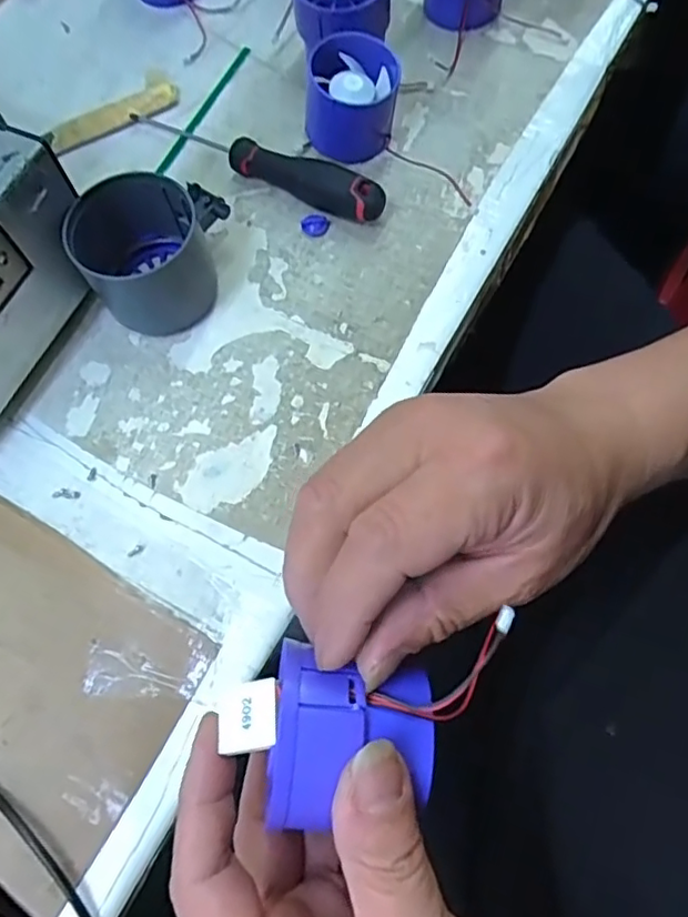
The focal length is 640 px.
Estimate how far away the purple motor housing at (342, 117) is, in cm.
34.9
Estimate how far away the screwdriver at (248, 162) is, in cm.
35.5
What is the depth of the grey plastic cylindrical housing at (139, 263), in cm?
31.4
